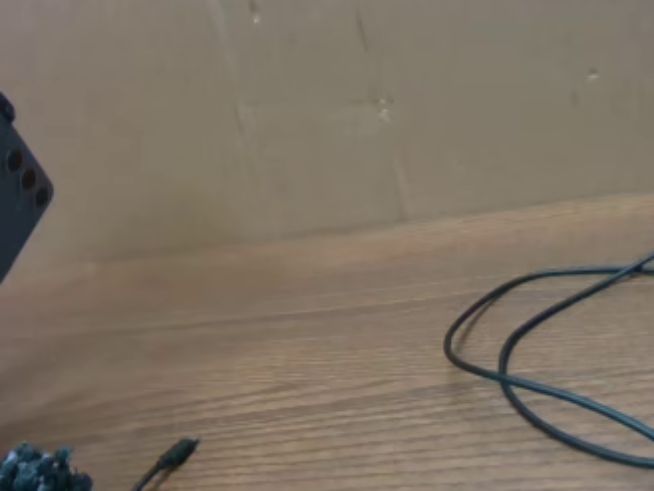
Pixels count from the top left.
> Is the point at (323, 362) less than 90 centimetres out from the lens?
Yes
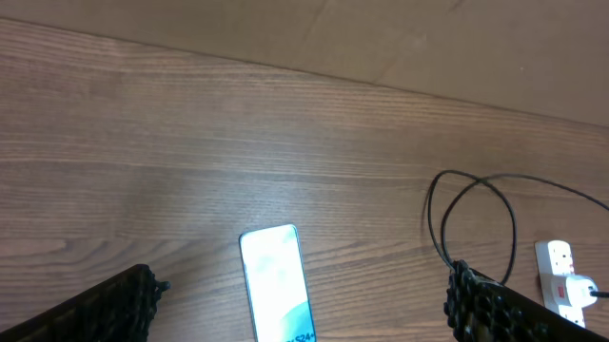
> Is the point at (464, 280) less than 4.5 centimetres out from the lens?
No
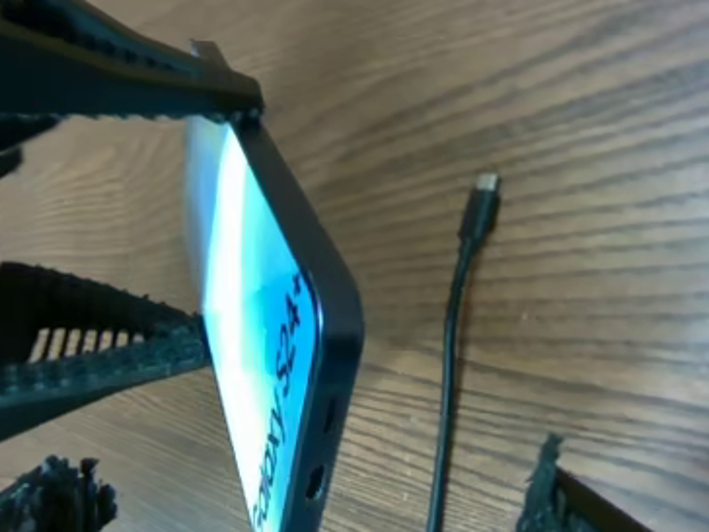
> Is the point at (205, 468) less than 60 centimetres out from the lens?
Yes
